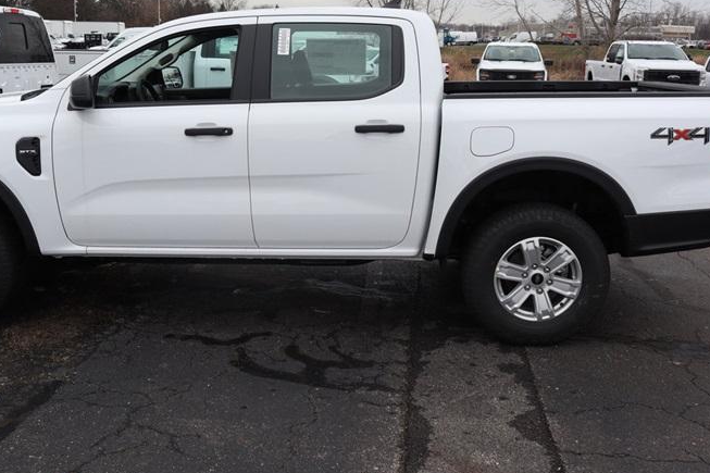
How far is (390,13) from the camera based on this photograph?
4600mm

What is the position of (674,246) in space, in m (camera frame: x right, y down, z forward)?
(1.83, 0.05, 4.70)

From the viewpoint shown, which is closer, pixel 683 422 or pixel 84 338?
pixel 683 422

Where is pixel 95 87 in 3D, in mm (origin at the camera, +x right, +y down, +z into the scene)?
(-1522, -872, 4458)

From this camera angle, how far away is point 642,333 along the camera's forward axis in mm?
5086

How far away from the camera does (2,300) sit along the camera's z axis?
472 centimetres

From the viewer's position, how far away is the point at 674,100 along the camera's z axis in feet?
14.8

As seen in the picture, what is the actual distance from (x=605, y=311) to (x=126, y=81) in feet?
11.4

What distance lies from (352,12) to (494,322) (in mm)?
1998

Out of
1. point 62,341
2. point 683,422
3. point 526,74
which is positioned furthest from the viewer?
point 526,74

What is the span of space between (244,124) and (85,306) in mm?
1891

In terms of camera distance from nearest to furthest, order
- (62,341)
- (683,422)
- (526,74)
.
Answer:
(683,422) < (62,341) < (526,74)

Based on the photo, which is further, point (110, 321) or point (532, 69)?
point (532, 69)

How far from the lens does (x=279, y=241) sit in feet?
15.1

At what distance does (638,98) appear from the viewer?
454 centimetres

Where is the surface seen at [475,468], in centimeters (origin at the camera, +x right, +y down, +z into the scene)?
(51, 98, 343)

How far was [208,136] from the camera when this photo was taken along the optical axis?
4.40 m

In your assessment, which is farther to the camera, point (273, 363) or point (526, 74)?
point (526, 74)

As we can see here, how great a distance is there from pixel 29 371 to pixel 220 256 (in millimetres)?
1239

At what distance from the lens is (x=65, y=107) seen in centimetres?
445

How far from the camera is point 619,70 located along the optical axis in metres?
22.9

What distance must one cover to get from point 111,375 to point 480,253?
218cm

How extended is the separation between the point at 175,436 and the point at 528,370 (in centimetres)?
198
